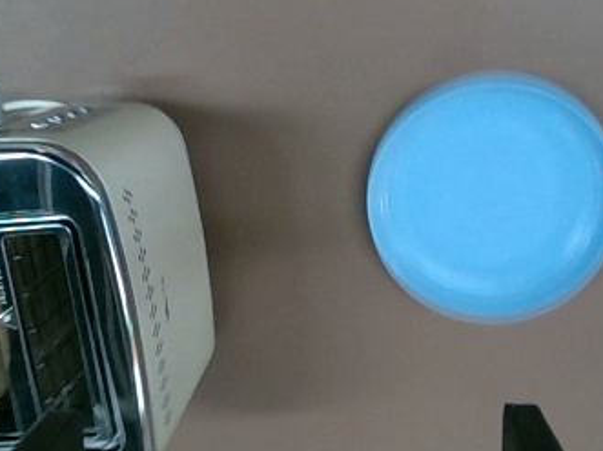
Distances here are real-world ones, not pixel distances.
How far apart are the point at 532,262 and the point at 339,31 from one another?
247mm

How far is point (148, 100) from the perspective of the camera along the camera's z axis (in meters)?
0.584

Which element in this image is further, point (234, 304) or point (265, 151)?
point (234, 304)

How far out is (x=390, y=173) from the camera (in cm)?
56.3

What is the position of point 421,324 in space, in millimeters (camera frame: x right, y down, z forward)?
(105, 85, 619)

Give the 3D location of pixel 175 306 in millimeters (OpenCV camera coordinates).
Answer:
(-89, 57, 522)

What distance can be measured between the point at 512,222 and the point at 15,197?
0.371m

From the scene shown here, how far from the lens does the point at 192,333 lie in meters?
0.554

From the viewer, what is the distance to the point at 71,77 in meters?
0.585

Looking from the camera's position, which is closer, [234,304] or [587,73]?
[587,73]

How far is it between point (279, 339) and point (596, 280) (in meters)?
0.277

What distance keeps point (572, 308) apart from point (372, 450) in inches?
8.77

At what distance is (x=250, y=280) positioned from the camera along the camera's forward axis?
0.624 metres

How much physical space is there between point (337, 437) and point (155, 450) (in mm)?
225

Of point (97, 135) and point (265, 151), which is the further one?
point (265, 151)

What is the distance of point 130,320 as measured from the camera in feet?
1.466

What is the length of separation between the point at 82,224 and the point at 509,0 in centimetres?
35.1

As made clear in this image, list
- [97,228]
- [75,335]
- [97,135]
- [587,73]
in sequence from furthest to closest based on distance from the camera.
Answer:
[587,73]
[75,335]
[97,135]
[97,228]

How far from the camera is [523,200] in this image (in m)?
0.563

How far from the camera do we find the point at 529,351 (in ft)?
2.016

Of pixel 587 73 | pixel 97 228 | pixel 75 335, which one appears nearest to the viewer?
pixel 97 228

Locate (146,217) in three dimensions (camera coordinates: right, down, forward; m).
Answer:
(-0.102, -0.006, 0.477)

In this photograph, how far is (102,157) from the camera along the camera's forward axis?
1.449ft
